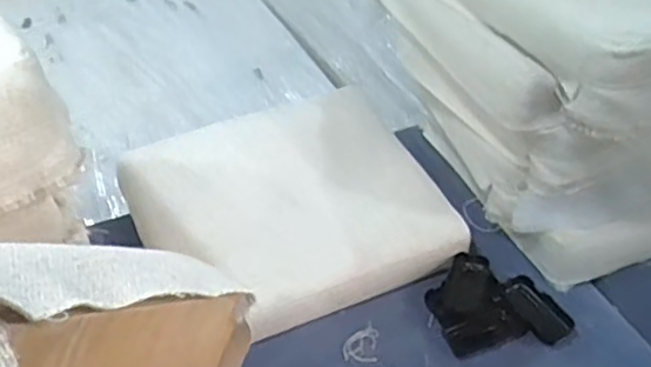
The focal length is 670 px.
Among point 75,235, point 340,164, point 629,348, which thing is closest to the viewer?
point 75,235

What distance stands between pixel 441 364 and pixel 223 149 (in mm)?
506

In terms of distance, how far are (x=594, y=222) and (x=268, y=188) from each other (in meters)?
0.489

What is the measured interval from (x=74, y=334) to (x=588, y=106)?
0.642m

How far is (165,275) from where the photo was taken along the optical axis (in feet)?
1.681

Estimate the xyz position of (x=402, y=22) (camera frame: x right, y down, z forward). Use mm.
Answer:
(127, -265, 1111)

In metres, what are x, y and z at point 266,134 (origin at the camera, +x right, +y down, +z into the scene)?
(-0.104, -0.086, 1.184)

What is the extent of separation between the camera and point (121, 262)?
48.2 cm

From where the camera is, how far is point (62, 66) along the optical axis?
170.1 cm

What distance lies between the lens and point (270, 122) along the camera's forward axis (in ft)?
3.993

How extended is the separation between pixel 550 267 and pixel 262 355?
438mm

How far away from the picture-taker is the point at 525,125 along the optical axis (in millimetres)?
896

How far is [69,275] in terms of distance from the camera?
16.10 inches

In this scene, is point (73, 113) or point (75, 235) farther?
point (73, 113)

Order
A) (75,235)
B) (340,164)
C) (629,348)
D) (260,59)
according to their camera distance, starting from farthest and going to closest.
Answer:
(260,59)
(340,164)
(629,348)
(75,235)

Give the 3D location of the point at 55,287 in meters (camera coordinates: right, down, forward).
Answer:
(-0.154, 0.059, 0.385)

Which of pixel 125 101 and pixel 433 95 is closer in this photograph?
pixel 433 95

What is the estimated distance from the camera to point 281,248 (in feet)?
3.109

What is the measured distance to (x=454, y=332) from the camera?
92.7cm

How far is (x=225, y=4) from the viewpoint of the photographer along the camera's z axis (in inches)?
77.62

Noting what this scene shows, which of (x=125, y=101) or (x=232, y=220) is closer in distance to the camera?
(x=232, y=220)

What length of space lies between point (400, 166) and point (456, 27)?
23.5 cm

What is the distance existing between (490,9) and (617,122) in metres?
0.234
